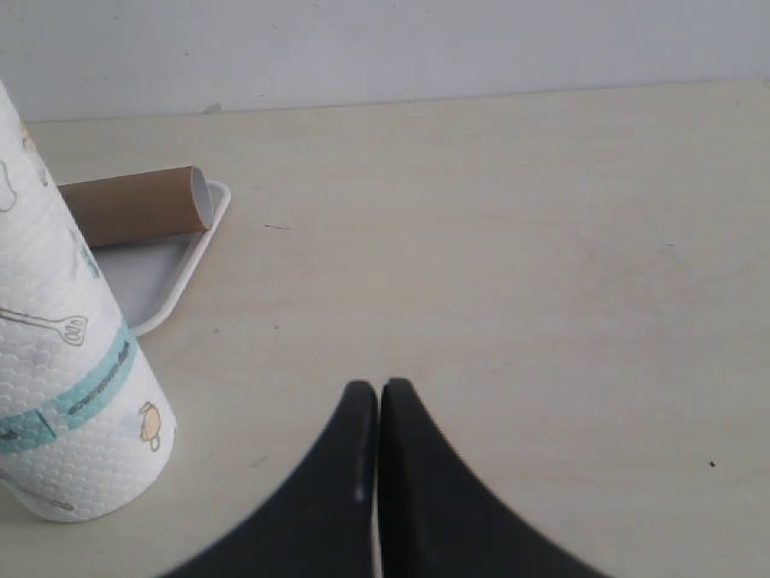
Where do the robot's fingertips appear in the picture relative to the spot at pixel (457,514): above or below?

above

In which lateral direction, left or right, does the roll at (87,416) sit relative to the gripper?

left

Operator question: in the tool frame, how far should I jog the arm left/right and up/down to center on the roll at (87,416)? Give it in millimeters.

left 124 mm, down 78 mm

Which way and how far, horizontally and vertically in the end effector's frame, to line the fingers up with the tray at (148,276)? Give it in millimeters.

left 164 mm, down 86 mm

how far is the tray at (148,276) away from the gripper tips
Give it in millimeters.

350 mm

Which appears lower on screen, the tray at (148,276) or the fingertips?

the fingertips

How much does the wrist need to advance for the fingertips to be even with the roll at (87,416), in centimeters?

11.6 cm

